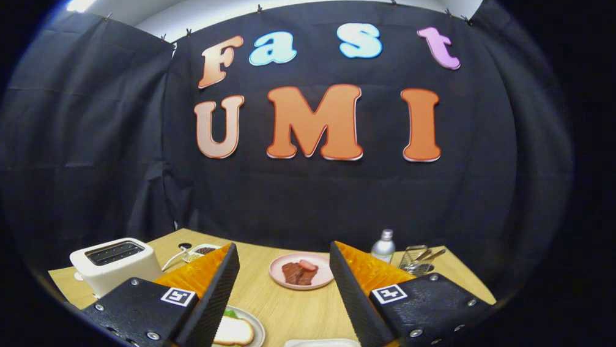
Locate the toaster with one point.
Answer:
[115,263]

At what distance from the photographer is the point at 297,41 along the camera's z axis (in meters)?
0.723

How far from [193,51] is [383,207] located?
1407mm

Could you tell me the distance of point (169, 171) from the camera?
0.981 metres

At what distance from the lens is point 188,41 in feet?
2.806

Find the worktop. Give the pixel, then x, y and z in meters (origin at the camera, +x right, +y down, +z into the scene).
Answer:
(285, 306), at (-0.041, 0.365, 0.376)

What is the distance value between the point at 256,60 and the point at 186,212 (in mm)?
1040

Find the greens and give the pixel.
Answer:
(232,314)

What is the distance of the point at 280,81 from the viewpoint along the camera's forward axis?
0.768 m

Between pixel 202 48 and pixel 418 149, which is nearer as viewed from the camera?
pixel 418 149

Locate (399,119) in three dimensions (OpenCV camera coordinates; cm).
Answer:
(35.3, -23.1, 68.6)

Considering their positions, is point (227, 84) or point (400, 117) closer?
point (400, 117)

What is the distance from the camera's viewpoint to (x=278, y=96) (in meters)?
0.775

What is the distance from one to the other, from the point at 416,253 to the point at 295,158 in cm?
61.0

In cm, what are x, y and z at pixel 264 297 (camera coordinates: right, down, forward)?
(-9.7, 36.0, 40.3)

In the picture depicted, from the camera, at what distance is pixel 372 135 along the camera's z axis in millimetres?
716

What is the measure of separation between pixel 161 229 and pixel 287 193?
0.858m

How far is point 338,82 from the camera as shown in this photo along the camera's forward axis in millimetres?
717

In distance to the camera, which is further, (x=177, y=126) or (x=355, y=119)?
(x=177, y=126)

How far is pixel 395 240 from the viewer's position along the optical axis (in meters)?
0.734
